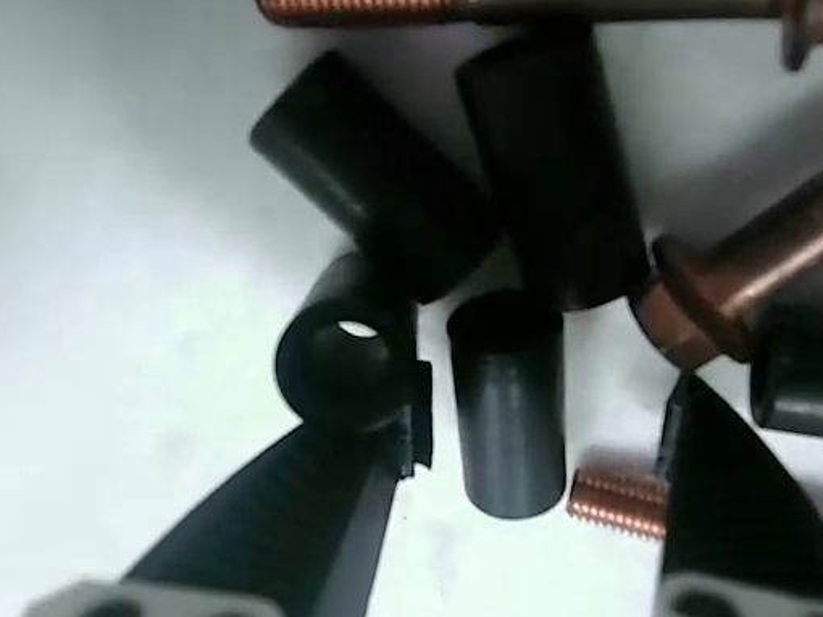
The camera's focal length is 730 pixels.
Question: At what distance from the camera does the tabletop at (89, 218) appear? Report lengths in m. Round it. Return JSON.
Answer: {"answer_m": 0.13}

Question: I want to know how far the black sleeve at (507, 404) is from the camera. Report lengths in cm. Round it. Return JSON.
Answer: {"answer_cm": 11}

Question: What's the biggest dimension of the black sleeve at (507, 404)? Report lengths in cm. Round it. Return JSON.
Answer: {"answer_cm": 4}

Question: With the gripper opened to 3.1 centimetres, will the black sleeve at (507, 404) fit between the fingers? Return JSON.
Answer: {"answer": true}

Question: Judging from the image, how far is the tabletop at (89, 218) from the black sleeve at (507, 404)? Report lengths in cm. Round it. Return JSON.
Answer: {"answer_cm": 8}

